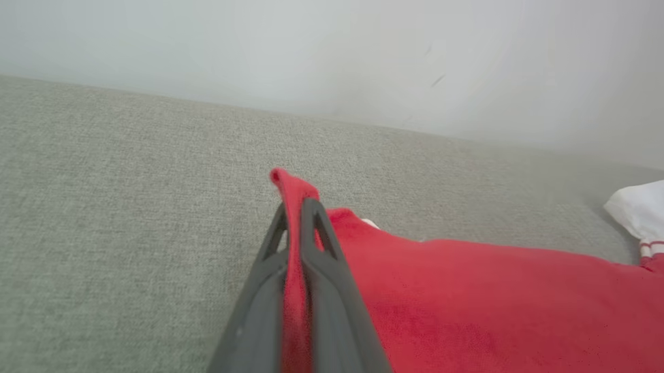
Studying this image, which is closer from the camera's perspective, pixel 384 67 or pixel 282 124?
pixel 282 124

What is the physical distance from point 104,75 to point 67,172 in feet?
0.83

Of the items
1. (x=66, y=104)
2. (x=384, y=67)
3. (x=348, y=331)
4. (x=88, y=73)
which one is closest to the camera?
(x=348, y=331)

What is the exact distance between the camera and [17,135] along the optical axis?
15.7 centimetres

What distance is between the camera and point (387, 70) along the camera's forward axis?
41.8cm

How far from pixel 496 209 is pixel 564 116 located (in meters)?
0.39

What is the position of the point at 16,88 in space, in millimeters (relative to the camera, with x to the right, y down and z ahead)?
(-210, -66, 193)

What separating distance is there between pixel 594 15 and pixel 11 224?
60.3 cm

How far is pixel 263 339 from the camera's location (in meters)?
0.06

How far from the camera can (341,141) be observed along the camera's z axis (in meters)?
0.26

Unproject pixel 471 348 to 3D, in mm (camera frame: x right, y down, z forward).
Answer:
(57, 66, 137)

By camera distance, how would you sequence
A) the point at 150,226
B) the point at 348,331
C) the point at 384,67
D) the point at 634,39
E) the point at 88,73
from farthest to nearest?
the point at 634,39
the point at 384,67
the point at 88,73
the point at 150,226
the point at 348,331

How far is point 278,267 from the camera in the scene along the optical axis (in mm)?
77

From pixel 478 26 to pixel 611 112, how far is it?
0.31m

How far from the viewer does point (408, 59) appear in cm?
41.6

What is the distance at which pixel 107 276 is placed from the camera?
114 millimetres

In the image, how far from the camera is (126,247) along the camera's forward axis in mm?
126

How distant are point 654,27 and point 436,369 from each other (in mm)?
593

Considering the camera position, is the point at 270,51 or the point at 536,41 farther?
the point at 536,41

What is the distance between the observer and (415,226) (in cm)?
19.8

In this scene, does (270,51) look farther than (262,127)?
Yes

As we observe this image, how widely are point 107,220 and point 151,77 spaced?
10.89 inches

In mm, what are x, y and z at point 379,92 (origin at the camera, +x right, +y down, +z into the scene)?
(60, -120, 434)
